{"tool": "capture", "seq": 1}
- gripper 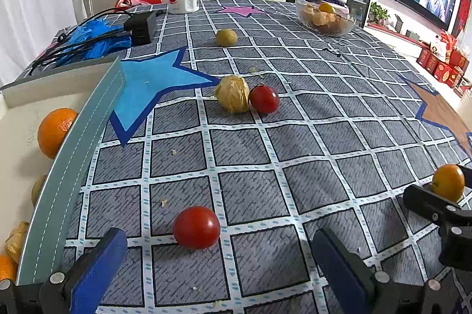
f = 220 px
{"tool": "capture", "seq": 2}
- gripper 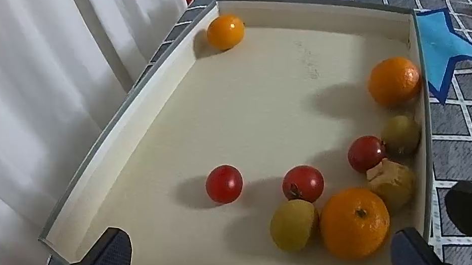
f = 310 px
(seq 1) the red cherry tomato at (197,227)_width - 2 centimeters.
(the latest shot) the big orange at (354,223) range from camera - 14 centimeters.
